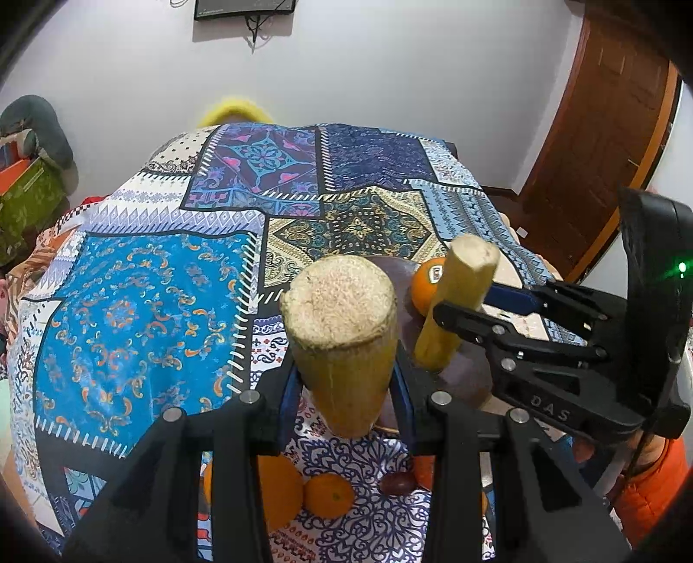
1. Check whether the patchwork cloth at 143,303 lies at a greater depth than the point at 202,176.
No
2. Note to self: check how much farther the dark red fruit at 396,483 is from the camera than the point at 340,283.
2 in
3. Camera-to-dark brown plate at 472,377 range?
8 in
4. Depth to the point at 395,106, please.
44 in
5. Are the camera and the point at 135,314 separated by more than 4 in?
Yes
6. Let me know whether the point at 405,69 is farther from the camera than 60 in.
No
